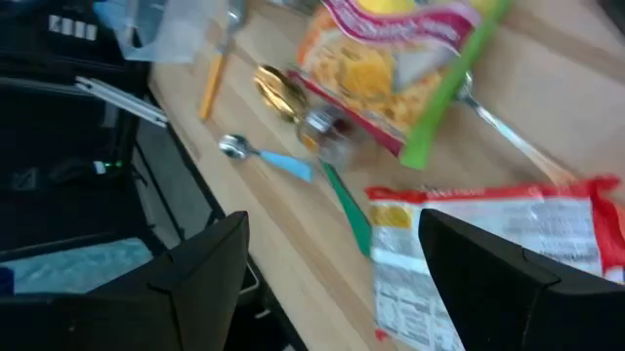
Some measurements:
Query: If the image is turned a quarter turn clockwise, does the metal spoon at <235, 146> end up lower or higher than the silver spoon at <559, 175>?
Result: Higher
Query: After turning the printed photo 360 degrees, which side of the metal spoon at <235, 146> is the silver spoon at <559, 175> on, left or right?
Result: Right
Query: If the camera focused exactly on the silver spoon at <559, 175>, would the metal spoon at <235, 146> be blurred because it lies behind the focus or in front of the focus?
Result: Behind the focus
